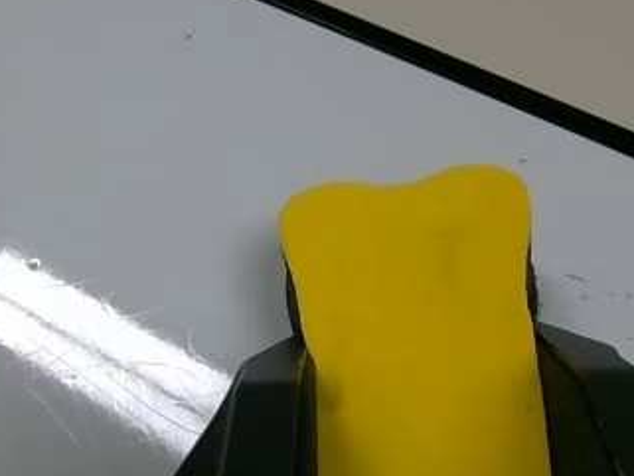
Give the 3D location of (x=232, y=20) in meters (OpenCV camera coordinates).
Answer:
(-0.015, -0.038, 0.140)

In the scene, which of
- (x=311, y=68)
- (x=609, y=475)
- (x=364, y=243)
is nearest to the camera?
(x=609, y=475)

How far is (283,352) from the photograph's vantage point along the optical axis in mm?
94

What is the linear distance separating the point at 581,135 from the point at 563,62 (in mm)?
16

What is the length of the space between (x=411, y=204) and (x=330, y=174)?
0.02 meters

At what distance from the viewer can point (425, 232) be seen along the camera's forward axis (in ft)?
0.34

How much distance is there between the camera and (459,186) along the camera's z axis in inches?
4.24

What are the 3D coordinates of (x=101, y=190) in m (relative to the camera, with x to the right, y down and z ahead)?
(-0.034, -0.007, 0.127)

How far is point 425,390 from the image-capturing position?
0.09 meters

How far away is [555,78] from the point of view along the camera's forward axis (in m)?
0.13

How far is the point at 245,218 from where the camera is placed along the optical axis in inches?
4.87

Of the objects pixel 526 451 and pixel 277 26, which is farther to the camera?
pixel 277 26

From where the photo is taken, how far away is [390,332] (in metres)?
0.10

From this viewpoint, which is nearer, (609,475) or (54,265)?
(609,475)

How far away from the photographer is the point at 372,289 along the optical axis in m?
0.10

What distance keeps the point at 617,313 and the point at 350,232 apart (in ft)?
0.14

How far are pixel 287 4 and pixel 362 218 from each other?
5.5cm

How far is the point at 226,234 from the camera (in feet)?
0.40

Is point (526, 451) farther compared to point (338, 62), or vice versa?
point (338, 62)

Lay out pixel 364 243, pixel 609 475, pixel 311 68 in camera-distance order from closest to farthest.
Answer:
pixel 609 475, pixel 364 243, pixel 311 68

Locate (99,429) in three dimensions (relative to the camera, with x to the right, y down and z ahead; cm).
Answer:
(-3.1, 2.7, 11.1)

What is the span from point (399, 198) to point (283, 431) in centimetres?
4.3

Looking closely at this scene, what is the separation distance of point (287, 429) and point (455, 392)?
0.95 inches
